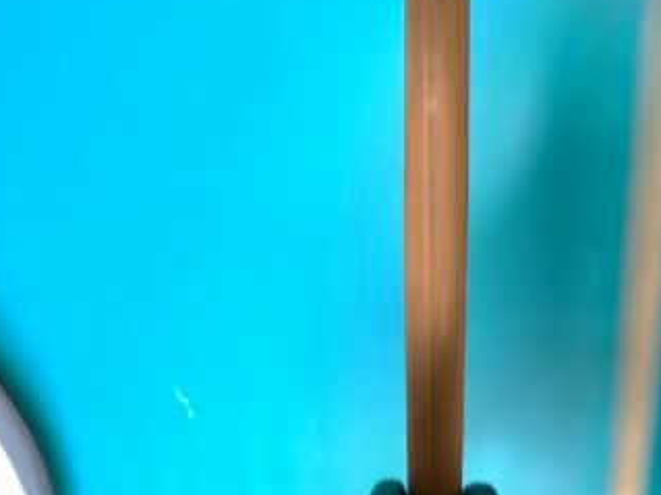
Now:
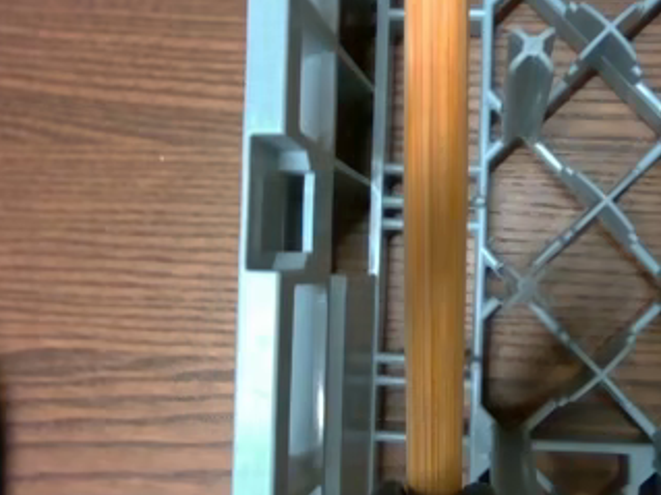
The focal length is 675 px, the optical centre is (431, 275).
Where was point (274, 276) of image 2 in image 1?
out of view
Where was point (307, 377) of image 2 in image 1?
out of view
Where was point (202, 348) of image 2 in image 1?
out of view
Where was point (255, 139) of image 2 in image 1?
out of view
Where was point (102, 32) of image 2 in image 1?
out of view
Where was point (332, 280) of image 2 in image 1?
out of view
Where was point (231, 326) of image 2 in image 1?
out of view
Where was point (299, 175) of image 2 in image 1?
out of view
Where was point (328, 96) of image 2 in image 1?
out of view
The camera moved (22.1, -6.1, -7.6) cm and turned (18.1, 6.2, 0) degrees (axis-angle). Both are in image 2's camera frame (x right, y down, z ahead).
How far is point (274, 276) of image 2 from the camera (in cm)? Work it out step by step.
Match in image 1: out of view, so can't triangulate
Estimated depth ≈ 14.7 cm
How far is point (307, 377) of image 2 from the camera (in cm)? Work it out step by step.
Match in image 1: out of view, so can't triangulate
Estimated depth ≈ 18.0 cm
